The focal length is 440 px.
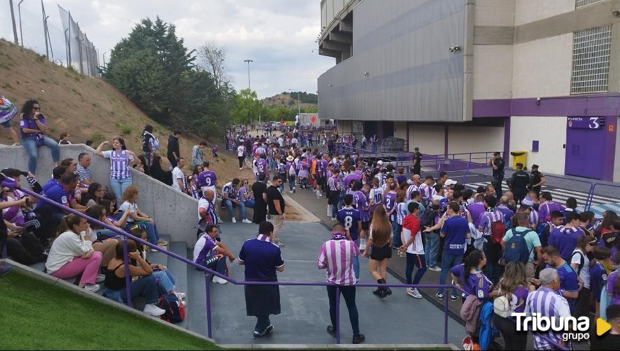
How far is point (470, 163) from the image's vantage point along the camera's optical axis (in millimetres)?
20281

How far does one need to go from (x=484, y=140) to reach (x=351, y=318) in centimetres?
2232

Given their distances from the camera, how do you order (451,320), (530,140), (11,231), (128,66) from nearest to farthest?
(11,231) → (451,320) → (530,140) → (128,66)

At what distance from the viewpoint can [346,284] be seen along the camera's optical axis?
6285mm

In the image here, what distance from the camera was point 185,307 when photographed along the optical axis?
6691mm

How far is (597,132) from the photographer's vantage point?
744 inches

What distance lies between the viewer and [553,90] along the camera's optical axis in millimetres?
20922

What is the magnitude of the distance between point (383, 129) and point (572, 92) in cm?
2364

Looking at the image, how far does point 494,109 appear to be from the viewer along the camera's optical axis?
23578mm

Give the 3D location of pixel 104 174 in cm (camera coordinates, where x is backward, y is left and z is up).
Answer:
(-1026, 481, 2)

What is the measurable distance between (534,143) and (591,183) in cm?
945

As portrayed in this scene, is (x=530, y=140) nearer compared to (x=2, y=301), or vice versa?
(x=2, y=301)

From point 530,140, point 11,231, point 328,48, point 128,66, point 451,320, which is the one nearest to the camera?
point 11,231

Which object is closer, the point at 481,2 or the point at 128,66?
the point at 481,2

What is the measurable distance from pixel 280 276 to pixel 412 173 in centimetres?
1325

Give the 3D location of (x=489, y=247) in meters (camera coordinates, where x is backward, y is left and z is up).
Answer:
(-8.09, -3.32, -1.33)

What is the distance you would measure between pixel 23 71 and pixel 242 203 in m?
13.2

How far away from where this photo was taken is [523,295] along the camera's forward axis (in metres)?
5.20

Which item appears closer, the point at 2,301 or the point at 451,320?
the point at 2,301

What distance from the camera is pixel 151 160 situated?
12.2 metres

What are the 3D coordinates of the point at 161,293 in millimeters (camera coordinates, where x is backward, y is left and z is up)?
(-6414, 2177, -1737)

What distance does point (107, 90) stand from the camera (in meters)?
29.0

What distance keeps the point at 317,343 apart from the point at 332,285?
0.81 metres
